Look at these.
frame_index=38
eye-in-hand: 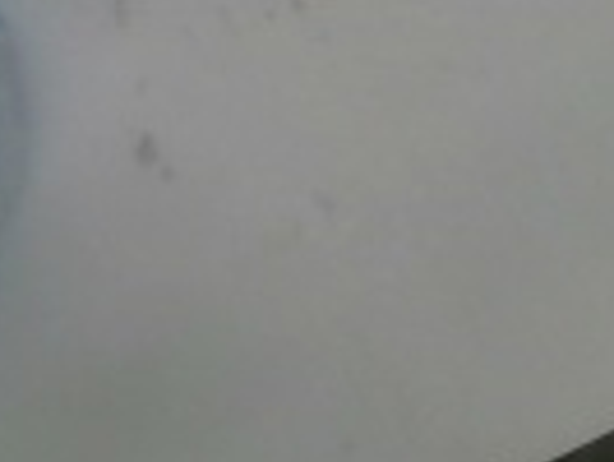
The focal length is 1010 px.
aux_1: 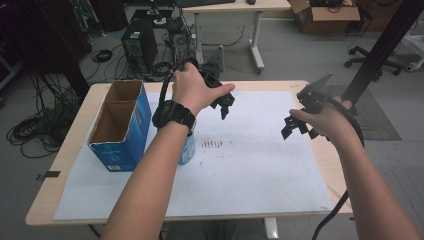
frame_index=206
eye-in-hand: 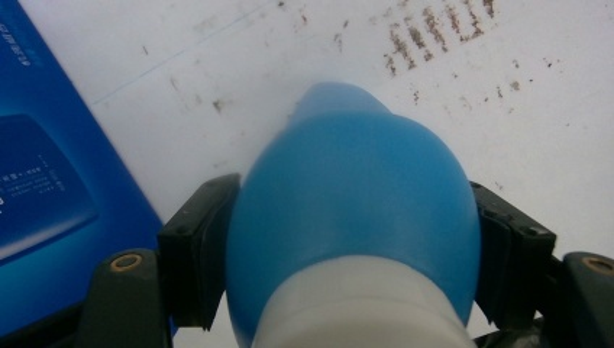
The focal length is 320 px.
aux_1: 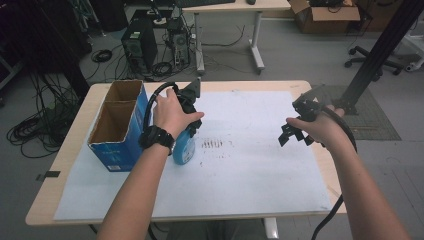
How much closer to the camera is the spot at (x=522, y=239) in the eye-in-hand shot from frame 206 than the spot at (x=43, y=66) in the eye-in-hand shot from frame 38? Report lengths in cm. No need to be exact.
22 centimeters
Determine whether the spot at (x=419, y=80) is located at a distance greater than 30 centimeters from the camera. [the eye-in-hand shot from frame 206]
No
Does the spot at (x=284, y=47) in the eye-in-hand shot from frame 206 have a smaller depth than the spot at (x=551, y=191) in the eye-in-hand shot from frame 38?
Yes
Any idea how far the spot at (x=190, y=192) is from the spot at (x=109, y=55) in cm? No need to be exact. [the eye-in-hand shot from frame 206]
11 centimeters
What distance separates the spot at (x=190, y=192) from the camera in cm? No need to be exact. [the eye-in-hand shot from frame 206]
23 centimeters
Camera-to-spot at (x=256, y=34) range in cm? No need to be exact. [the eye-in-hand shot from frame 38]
30 centimeters
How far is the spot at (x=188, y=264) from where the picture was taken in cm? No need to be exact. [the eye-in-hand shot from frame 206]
7 centimeters
